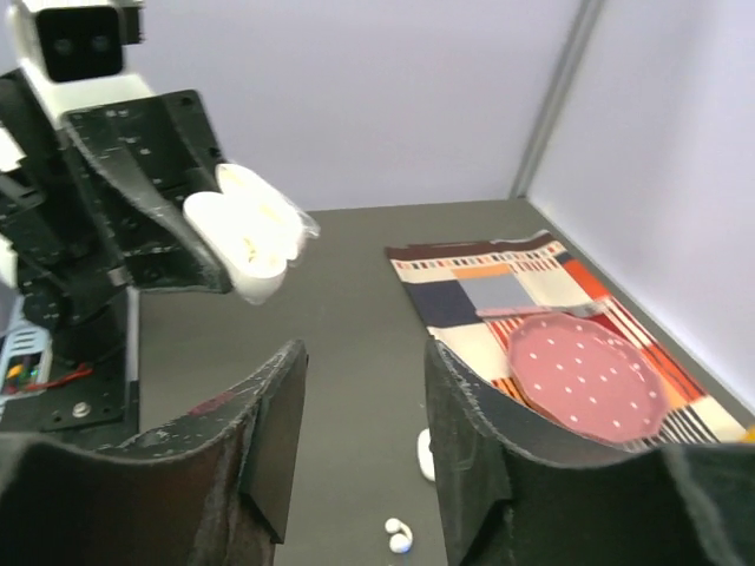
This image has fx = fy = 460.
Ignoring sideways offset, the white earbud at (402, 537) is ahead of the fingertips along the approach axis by 8 mm.
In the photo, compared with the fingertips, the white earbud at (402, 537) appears lower.
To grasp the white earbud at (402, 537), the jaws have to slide right.
